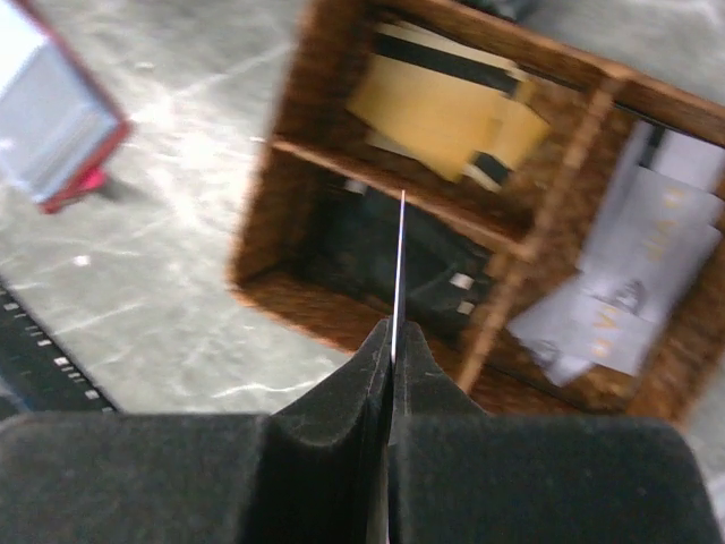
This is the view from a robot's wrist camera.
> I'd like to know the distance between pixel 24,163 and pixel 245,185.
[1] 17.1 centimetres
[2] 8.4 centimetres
1
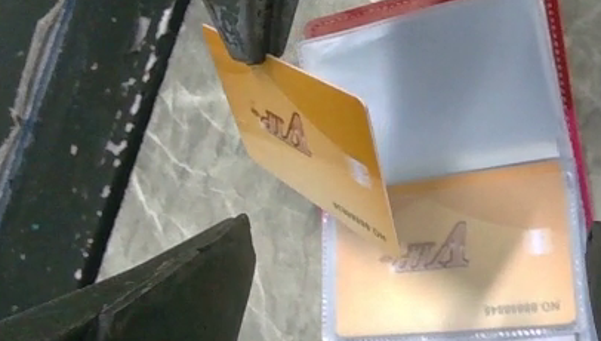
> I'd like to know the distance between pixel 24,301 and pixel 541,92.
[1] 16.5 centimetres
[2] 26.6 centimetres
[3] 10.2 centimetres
2
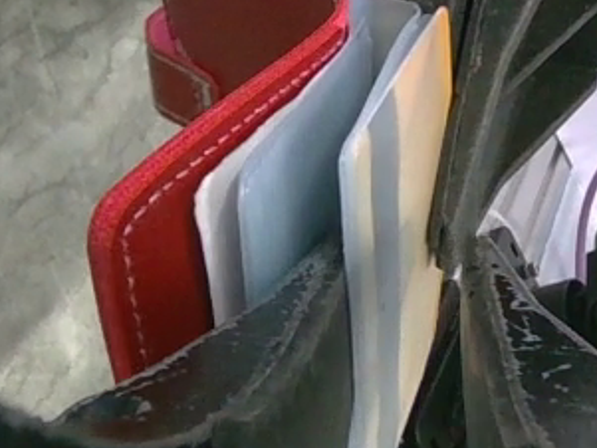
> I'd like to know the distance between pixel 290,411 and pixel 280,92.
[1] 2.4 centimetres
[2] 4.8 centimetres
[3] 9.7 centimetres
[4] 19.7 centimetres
2
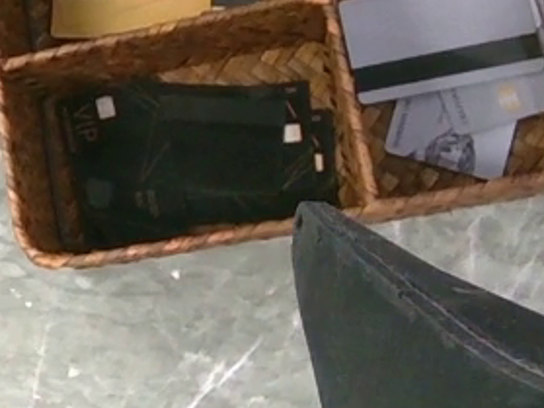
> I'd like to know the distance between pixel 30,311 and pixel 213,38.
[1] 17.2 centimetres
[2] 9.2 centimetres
1
